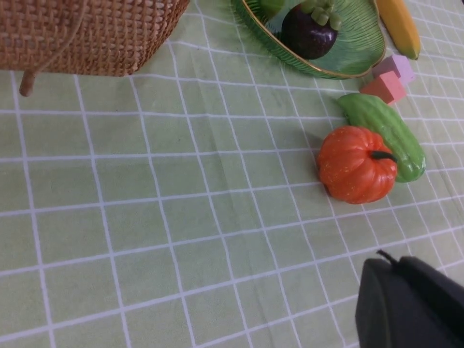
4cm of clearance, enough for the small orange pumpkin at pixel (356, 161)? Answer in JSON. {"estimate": false}
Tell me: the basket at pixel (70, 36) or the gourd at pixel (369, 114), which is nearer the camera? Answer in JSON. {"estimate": "basket"}
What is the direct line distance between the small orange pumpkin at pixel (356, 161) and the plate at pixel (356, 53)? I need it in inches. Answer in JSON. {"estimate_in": 8.3}
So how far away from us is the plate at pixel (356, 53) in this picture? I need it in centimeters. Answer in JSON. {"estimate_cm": 57.0}
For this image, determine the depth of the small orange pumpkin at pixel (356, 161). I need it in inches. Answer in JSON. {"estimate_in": 16.8}
